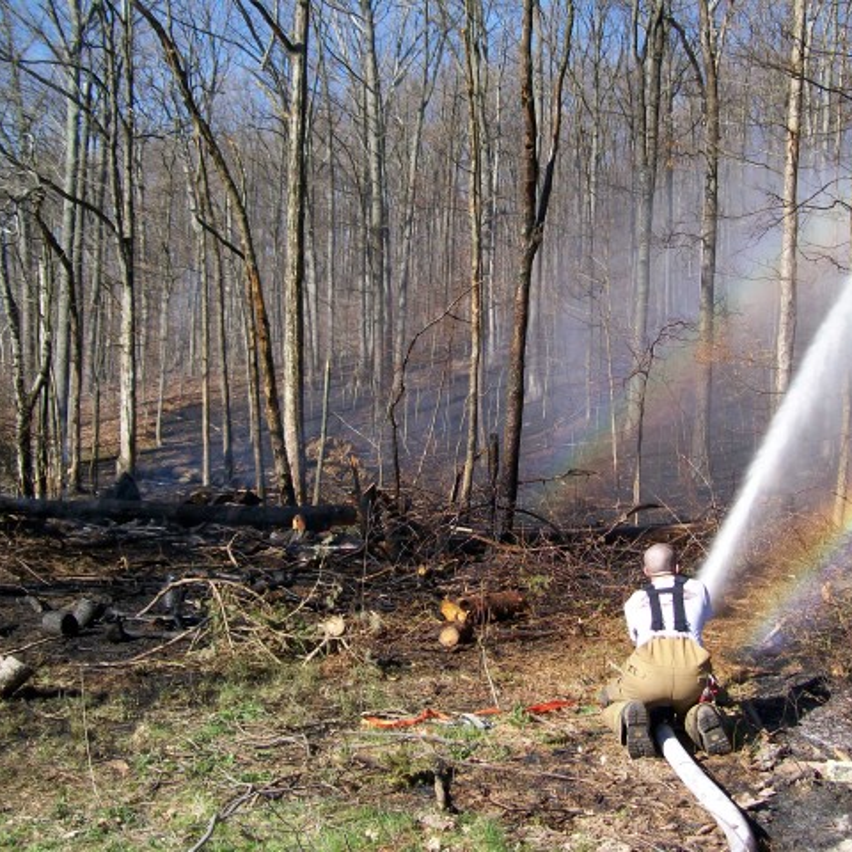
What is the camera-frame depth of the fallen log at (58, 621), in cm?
741.0
